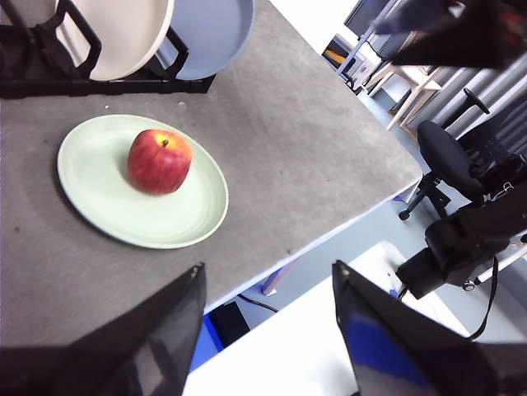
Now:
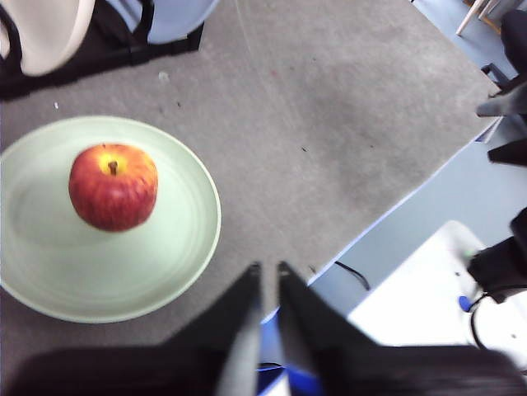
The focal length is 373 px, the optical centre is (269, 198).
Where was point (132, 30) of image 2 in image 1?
[165, 68]
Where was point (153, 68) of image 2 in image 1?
[175, 98]
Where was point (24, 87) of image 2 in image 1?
[86, 89]
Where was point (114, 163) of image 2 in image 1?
[166, 141]
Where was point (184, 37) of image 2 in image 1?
[200, 81]
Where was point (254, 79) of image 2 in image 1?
[246, 120]
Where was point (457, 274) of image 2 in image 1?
[389, 274]
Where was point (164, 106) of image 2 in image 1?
[183, 123]
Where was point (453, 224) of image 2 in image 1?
[385, 243]
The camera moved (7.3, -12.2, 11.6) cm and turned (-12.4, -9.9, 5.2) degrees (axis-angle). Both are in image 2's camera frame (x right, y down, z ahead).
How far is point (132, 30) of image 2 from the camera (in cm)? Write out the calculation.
Same point in image 1: (165, 68)
Lens distortion: small
With the camera's turn undone = (165, 68) rotated by (12.4, 9.9, -5.2) degrees = (209, -16)
Disparity in x = 209 - 132 = 77 px
Pixels from centre = 209 - 269 = -60 px
Depth = (focal length * move right - pixels from centre * move ahead) / disparity = (373 * 7.3 - (-60) * 11.6) / 77 = (2722.9 - (-696)) / 77 = 3418.9 / 77 = 44.4 cm
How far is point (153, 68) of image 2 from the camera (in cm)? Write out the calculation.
Same point in image 1: (175, 98)
Lens distortion: small
With the camera's turn undone = (175, 98) rotated by (12.4, 9.9, -5.2) degrees = (224, 16)
Disparity in x = 224 - 153 = 71 px
Pixels from centre = 224 - 269 = -45 px
Depth = (focal length * move right - pixels from centre * move ahead) / disparity = (373 * 7.3 - (-45) * 11.6) / 71 = (2722.9 - (-522)) / 71 = 3244.9 / 71 = 45.7 cm
